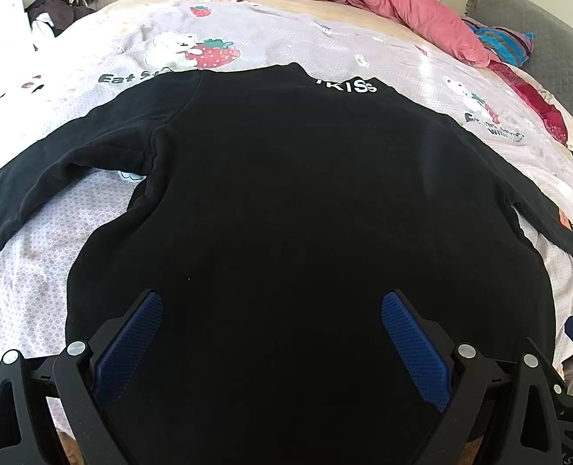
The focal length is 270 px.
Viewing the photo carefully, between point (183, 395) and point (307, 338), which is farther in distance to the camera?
point (307, 338)

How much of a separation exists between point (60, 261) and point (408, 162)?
319 millimetres

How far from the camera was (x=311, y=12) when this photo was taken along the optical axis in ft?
2.07

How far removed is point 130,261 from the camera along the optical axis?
13.5cm

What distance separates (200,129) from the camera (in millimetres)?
214

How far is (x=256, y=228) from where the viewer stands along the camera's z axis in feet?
0.58

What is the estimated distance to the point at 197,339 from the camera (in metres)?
0.13

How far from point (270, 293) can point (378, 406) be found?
0.10 m

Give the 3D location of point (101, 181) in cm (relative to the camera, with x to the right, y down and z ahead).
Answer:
(-15.3, -4.1, 18.3)

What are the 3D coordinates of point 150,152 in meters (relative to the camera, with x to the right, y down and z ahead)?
(-0.107, -0.063, 0.187)

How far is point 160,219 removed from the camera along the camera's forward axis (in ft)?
0.52

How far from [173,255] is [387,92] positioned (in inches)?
13.82

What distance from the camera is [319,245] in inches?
7.05

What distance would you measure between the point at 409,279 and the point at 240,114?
0.20 meters

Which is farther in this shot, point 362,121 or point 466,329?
point 362,121

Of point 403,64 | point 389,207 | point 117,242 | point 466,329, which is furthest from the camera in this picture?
point 403,64

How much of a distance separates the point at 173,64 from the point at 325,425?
16.50 inches

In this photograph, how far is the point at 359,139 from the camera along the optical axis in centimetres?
25.1

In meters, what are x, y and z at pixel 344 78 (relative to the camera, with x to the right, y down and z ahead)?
(0.089, -0.225, 0.345)

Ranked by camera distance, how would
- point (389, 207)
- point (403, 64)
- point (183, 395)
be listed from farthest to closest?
point (403, 64) → point (389, 207) → point (183, 395)

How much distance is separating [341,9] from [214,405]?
1180 millimetres

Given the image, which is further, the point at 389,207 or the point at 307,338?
the point at 389,207

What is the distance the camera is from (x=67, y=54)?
0.33 metres
